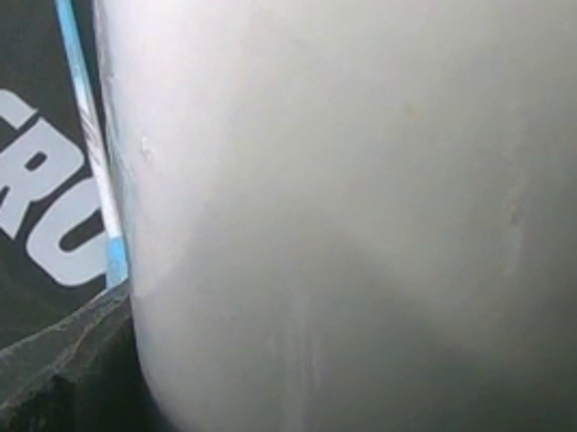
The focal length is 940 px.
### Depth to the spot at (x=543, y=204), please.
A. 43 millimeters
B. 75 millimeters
B.

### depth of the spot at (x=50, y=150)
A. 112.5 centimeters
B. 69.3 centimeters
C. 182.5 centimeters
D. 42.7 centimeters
D.

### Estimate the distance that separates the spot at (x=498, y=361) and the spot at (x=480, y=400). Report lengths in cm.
0.5 centimeters

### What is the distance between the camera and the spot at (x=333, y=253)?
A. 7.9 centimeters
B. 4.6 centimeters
A.

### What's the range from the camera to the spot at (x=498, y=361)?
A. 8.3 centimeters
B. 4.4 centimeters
A.

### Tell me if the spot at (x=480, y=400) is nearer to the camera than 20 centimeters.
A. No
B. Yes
B.

